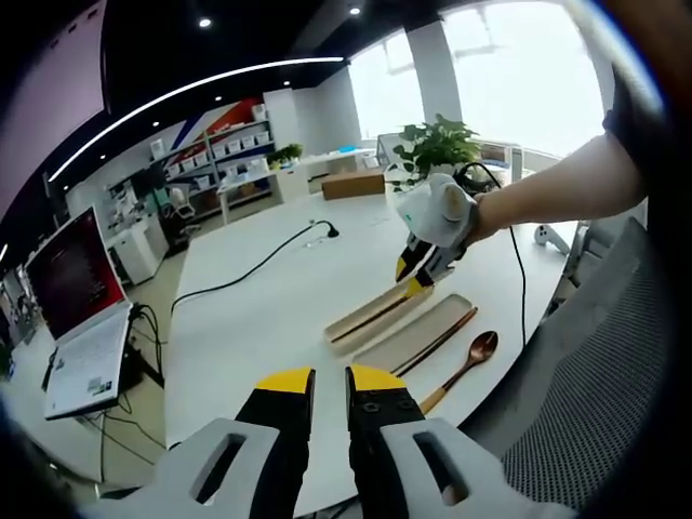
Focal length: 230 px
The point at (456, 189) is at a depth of 0.2m.
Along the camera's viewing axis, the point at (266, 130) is 5.0m out.
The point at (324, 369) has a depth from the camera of 0.3m.
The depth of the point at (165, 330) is 1.7m.
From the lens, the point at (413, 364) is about 0.3m away.
